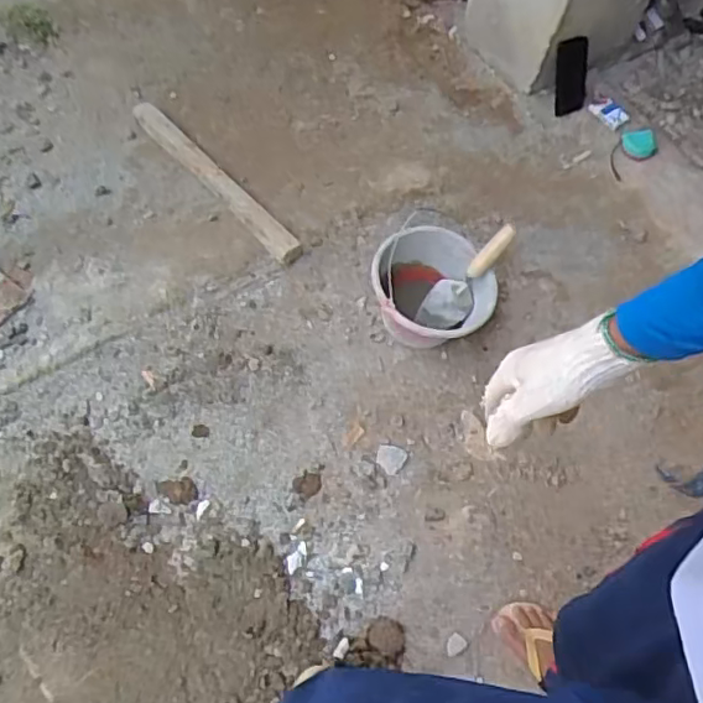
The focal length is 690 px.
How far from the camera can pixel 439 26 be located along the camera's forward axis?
6.295 ft

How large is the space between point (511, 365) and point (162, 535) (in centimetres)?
82.0

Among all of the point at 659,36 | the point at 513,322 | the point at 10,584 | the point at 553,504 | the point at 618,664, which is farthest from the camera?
the point at 659,36

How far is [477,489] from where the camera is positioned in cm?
130.0

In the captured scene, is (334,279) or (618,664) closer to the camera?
(618,664)

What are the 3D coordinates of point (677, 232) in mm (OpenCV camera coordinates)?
(766, -280, 1620)

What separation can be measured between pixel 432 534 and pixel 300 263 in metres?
0.632

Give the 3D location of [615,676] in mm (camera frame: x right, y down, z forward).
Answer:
(207, 255, 541)

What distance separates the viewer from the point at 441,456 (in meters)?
1.326

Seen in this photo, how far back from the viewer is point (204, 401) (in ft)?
4.439

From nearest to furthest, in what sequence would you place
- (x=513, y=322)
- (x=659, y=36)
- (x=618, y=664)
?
1. (x=618, y=664)
2. (x=513, y=322)
3. (x=659, y=36)

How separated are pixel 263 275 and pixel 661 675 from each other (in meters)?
1.151

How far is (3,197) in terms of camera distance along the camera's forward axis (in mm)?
1561

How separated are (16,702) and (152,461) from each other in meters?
0.428

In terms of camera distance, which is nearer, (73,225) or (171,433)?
(171,433)

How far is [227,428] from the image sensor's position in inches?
52.29

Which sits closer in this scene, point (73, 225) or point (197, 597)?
point (197, 597)

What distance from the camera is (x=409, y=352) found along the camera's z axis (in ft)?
4.675

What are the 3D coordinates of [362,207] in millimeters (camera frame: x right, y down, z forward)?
(24, -330, 1578)

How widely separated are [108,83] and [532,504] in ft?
4.753

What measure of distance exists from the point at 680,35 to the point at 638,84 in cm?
27.2

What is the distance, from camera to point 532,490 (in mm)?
1312

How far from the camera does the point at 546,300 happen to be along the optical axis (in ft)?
4.934
